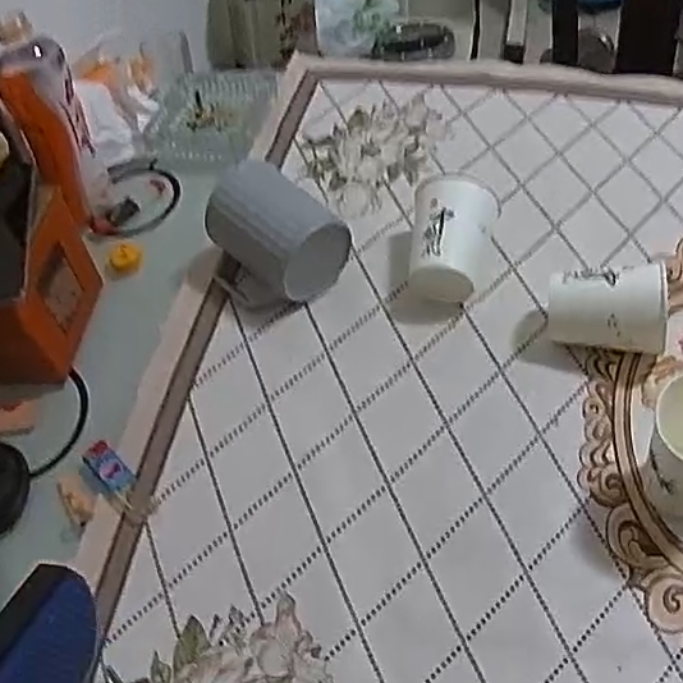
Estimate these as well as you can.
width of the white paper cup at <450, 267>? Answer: Looks like 2.6 inches.
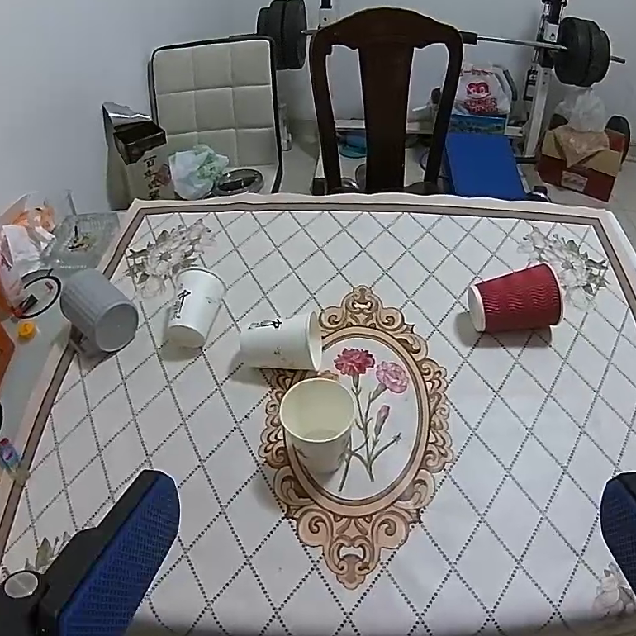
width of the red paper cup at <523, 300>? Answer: Looks like 2.9 inches.
